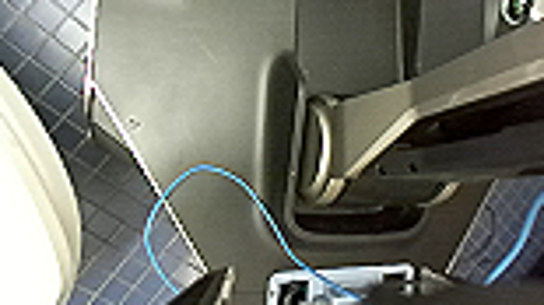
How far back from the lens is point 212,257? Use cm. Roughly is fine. The depth of point 212,257 is 37 cm.
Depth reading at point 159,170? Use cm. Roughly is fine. Along the camera's viewing axis, point 159,170 is 35 cm out.
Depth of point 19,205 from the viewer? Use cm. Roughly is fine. From the look of it, point 19,205 is 21 cm from the camera.
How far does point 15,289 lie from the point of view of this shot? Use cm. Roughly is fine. Point 15,289 sits 23 cm from the camera.
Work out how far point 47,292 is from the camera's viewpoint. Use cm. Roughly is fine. The camera is separated from point 47,292 by 22 cm.
